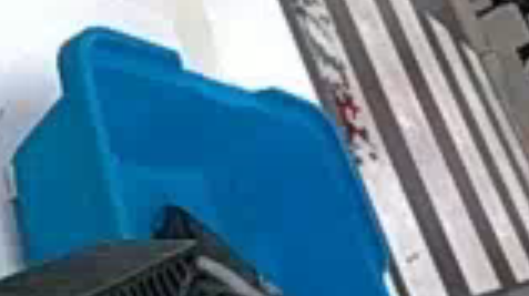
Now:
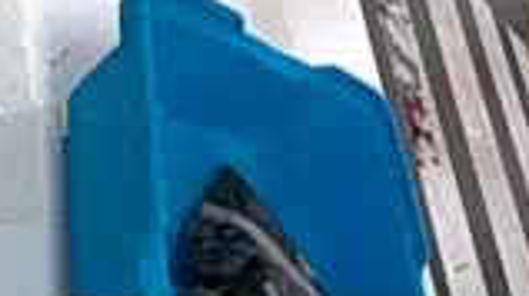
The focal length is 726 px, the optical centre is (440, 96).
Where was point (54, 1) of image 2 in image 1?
out of view
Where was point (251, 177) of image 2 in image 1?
[202, 213]
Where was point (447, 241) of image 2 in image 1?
[396, 235]
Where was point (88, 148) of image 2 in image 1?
[43, 207]
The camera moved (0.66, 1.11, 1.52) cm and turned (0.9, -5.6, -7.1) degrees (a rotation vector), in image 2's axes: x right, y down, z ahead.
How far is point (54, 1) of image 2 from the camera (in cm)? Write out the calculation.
Match in image 1: out of view, so can't triangulate
Estimated depth ≈ 36.2 cm
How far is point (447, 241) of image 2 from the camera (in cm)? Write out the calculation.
Match in image 1: (396, 235)
Lens distortion: small
With the camera's turn undone = (396, 235) rotated by (-0.9, 5.6, 7.1) degrees = (449, 244)
Parallax in y = 244 − 241 = 3 px, too small to triangulate
Estimated depth ≈ 286.1 cm
